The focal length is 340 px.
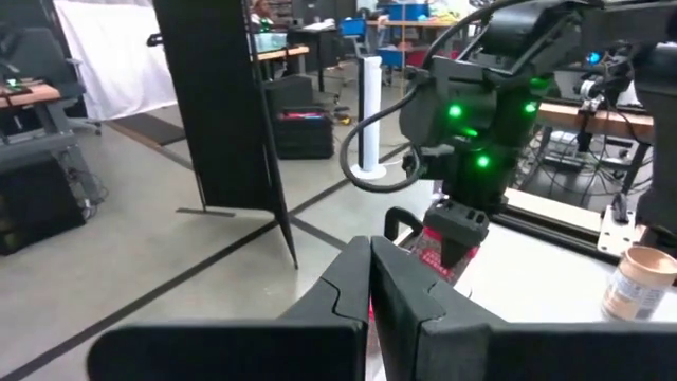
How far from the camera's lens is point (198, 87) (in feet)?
6.155

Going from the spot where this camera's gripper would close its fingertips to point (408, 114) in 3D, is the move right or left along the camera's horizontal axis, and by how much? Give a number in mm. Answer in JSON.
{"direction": "right", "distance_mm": 54}

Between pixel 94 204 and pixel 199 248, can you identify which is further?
pixel 94 204

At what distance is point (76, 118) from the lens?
13.866 ft

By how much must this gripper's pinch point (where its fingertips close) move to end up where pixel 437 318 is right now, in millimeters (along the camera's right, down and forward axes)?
(6, 2, -51)

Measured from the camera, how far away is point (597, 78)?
139.2 centimetres

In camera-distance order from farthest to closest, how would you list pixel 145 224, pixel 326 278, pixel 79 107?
pixel 79 107, pixel 145 224, pixel 326 278

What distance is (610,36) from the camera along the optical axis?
0.311 m

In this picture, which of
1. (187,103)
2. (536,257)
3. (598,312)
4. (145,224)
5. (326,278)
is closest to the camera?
(326,278)

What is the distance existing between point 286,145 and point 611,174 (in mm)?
2644

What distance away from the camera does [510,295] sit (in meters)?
0.567

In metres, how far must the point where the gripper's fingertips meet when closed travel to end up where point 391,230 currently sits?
0.657

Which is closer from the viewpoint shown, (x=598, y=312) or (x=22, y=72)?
(x=598, y=312)

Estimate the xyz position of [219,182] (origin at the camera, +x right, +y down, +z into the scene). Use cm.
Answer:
(-79.3, -7.3, 223.9)

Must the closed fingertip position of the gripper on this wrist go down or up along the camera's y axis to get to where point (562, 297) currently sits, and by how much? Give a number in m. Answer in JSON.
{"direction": "down", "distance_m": 0.153}

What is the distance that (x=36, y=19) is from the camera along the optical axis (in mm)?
3614

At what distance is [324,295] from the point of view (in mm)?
67

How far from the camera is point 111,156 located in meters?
3.561

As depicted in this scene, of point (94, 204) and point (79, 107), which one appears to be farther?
point (79, 107)

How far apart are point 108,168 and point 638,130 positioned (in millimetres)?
3952

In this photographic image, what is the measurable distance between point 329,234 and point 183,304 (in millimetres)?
942

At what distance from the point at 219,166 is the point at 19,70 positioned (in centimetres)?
268.1

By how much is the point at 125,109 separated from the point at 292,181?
10.422 ft

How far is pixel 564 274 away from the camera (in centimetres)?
60.5

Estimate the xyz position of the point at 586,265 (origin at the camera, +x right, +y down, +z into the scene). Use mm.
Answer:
(453, 131, 624)

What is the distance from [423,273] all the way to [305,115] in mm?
3349

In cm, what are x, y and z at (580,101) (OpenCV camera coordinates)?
(113.0, -43.7, 160.0)
